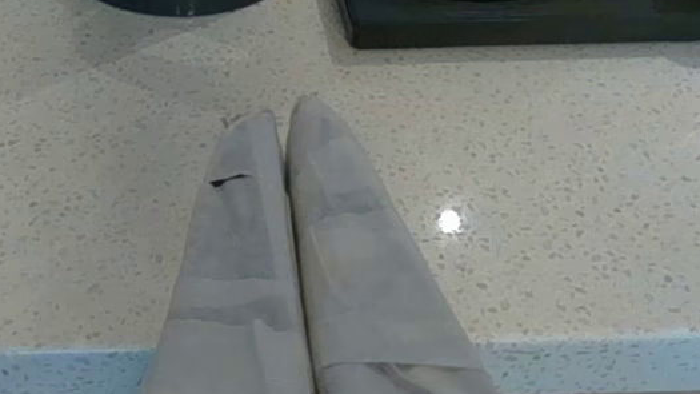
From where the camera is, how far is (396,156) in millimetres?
397

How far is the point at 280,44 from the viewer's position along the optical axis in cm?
44.3

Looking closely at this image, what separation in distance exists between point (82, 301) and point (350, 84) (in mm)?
176

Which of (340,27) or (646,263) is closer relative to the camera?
(646,263)

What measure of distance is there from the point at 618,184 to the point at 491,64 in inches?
3.58

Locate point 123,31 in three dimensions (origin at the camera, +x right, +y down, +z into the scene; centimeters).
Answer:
(-11.9, -8.7, 43.9)

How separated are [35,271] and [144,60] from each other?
5.55 inches

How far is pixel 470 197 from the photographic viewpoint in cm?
38.6

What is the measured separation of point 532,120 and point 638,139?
47 mm

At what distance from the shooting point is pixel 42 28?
1.415 feet

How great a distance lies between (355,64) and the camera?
0.439 meters

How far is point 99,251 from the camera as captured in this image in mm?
336

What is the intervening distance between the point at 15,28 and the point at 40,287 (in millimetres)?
177

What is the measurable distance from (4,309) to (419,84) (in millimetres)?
226

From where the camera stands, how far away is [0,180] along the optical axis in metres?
0.354

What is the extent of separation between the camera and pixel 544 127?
422 mm

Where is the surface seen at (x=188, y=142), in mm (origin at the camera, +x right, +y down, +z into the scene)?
(-74, -25, 386)

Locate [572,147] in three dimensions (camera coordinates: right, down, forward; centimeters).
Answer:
(9.9, -2.3, 41.5)

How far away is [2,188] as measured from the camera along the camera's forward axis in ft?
1.151

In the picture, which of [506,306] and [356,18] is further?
[356,18]
